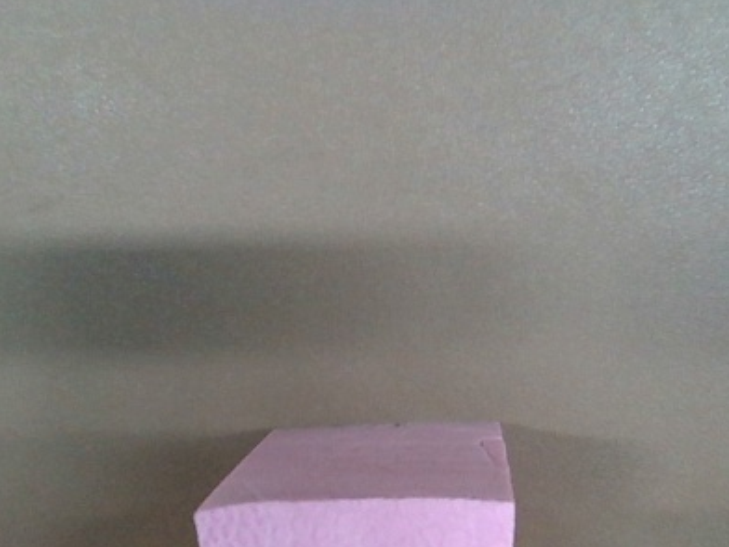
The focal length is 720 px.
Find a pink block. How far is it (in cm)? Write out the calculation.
Pixel: (357, 514)
Edge pixels: (198, 511), (514, 511)
Size in pixels = 514 - 198 = 316 px
Physical size ≈ 6.0 cm
Distance = focal length × physical size / size in pixels = 720 × 6.0 / 316 = 13.7 cm
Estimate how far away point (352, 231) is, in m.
0.179
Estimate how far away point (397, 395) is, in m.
0.184
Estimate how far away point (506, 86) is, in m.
0.174
